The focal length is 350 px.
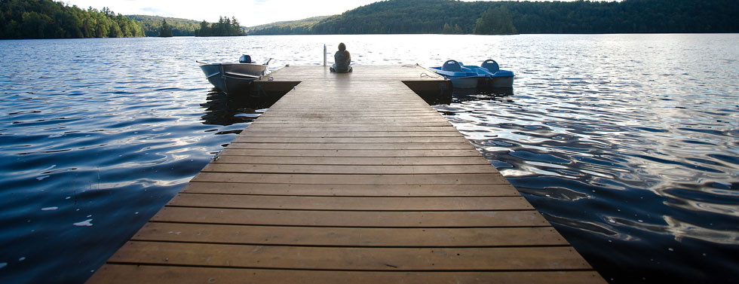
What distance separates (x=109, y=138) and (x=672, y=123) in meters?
11.0

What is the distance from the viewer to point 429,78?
10430 mm

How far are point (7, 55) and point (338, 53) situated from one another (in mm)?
32273

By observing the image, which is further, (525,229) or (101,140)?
(101,140)

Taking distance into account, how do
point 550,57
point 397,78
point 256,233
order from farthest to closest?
point 550,57
point 397,78
point 256,233

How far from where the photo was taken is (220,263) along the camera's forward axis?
6.09 feet

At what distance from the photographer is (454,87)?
12.3 metres

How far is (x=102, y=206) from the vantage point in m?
3.79

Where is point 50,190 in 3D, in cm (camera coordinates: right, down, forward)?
(-378, 58, 414)

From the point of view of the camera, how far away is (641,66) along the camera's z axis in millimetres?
18641

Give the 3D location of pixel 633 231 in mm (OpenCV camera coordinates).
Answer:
(2472, 839, 3268)

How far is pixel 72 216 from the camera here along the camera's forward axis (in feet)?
11.8

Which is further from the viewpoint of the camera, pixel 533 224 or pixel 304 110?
pixel 304 110

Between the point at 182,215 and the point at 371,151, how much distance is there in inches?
80.4

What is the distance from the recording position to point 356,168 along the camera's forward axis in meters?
3.38

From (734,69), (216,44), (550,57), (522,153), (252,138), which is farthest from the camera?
(216,44)

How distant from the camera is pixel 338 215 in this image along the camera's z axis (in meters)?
2.41

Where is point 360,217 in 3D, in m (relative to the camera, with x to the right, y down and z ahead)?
(-0.06, 0.52, 2.39)

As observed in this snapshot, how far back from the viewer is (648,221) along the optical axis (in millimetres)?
3453

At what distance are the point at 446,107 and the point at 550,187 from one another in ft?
18.7

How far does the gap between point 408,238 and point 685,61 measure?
26.9m

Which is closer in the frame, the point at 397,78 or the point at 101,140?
the point at 101,140

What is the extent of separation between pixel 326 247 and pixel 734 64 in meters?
25.8
